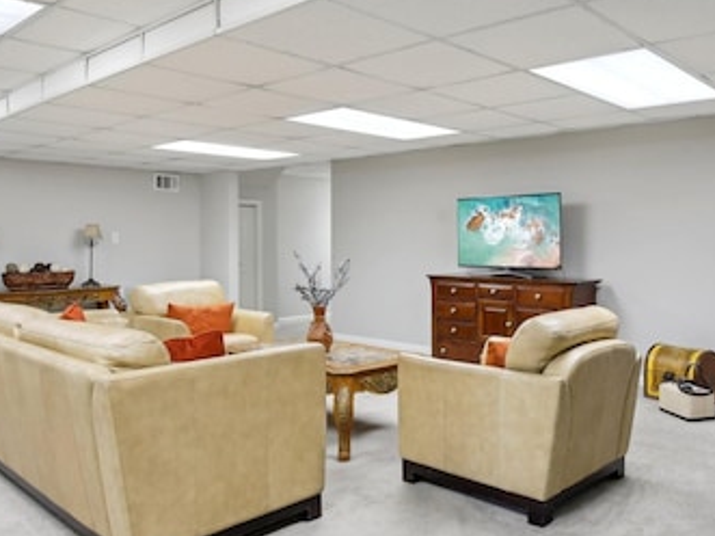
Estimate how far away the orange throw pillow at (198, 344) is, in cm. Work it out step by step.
Edges: (168, 352), (225, 342)
Physical size ~ 26.5 cm
Apparent size = sqrt((225 - 168)**2 + (352 - 342)**2) = 58 px
Focal length ~ 660 px
Depth = focal length * physical size / apparent size = 660 * 26.5 / 58 = 301.6 cm
